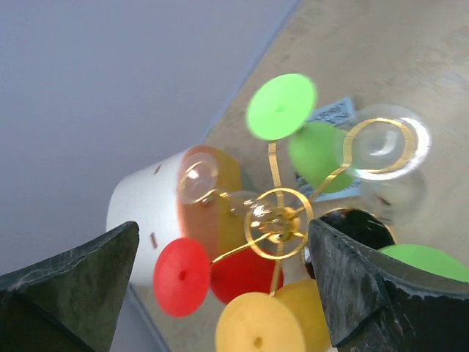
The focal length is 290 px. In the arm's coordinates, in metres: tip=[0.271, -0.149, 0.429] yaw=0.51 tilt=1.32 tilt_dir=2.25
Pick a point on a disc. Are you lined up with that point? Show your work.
Disc: at (256, 323)
Going straight down, the gripper lands at: (365, 283)
Gap right in the picture: about -0.039 m
Gap up in the picture: about -0.048 m
Picture right, in the arm's axes = (cos(yaw), sin(yaw)) = (cos(0.51), sin(0.51)) = (0.873, 0.488)
Picture up, in the arm's axes = (-sin(yaw), cos(yaw)) = (-0.488, 0.873)
Move = gap right * picture right + gap up * picture up = -0.039 * (0.873, 0.488) + (-0.048) * (-0.488, 0.873) = (-0.011, -0.061) m
Target = tip + move = (0.271, -0.149) + (-0.011, -0.061) = (0.260, -0.210) m
Length of the move = sqrt((-0.011)^2 + (-0.061)^2) = 0.062 m
Lined up (within 0.02 m)? 0.062 >= 0.02, so no
